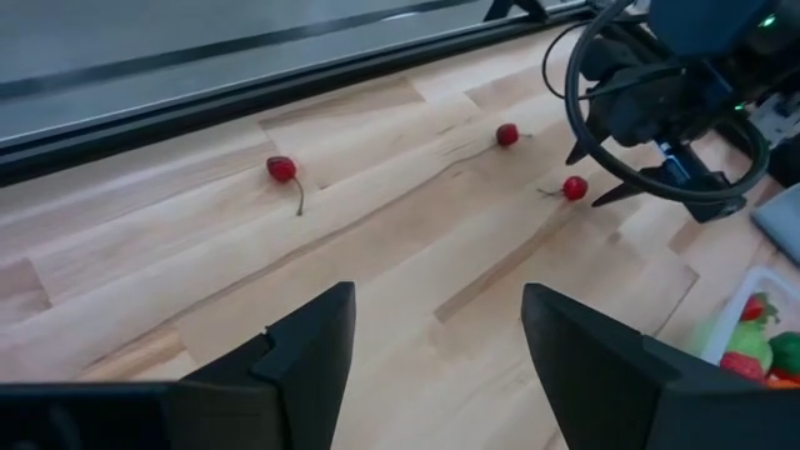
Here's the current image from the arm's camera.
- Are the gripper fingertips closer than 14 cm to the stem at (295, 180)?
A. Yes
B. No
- B
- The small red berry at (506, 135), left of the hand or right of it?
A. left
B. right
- B
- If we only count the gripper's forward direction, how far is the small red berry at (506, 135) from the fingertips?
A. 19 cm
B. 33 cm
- B
